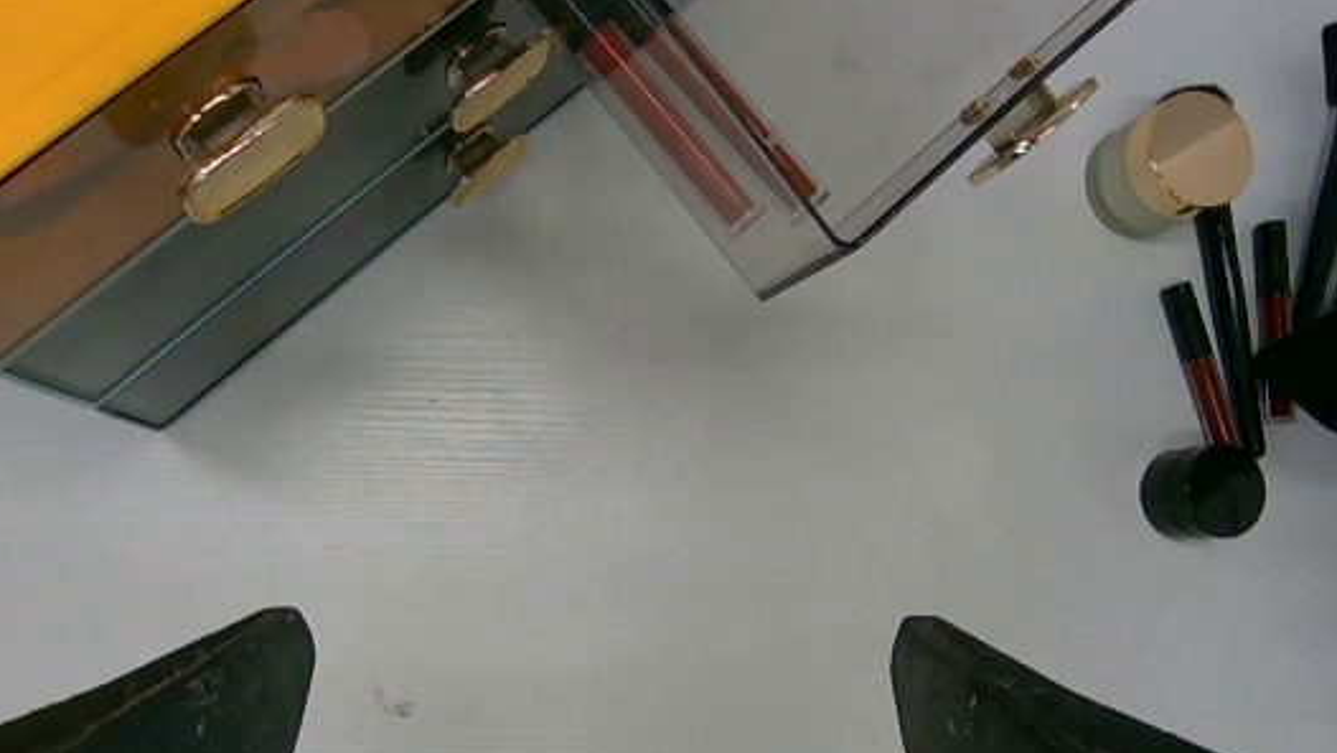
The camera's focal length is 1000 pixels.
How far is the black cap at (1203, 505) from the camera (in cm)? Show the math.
Real size ≈ 4.4 cm
Opposite edges: (1203, 446), (1203, 538)
Apparent size = 538 - 446 = 92 px
Depth = focal length × real size / apparent size = 1000 × 4.4 / 92 = 47.8 cm
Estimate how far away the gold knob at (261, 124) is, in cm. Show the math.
Real size ≈ 3.1 cm
Opposite edges: (187, 179), (302, 95)
Apparent size = √((302 - 187)² + (179 - 95)²) = 142 px
Depth = focal length × real size / apparent size = 1000 × 3.1 / 142 = 21.8 cm
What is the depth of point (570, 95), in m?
0.44
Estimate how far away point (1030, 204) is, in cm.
48.3
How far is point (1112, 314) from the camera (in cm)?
48.9
